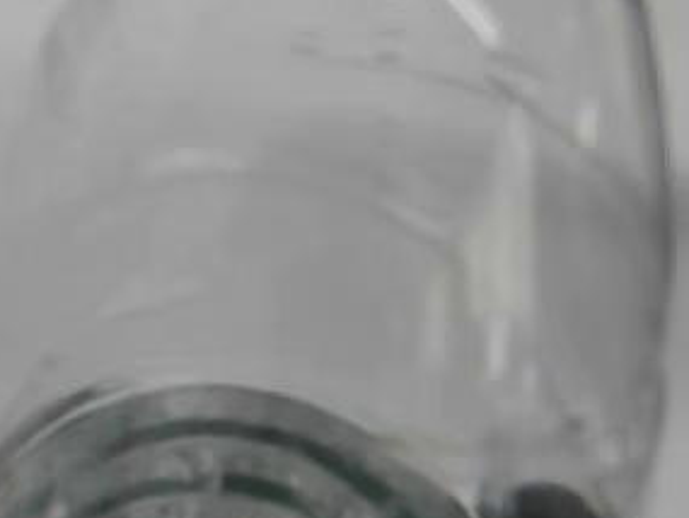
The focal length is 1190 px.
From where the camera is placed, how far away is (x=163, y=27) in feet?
1.440

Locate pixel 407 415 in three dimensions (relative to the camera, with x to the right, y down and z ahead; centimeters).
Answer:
(1.5, 3.7, 28.6)

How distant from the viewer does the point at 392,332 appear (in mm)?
311

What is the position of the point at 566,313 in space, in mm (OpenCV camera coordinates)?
(61, 15, 339)

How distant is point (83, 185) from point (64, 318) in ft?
0.218

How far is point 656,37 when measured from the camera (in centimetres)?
54.1

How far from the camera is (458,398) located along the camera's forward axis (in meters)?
0.296

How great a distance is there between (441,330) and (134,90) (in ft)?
0.474

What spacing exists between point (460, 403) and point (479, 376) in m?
0.014

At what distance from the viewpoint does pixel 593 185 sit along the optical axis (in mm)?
406

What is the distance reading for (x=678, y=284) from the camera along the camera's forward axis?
1.191 ft

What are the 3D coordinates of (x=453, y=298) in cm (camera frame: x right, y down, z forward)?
(3.0, 1.1, 33.2)

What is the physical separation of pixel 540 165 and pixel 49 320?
19.0cm

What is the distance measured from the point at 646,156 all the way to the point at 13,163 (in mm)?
219

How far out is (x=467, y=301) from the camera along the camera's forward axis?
0.332 metres

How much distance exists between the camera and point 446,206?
0.374 meters

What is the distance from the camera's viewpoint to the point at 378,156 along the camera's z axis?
389mm
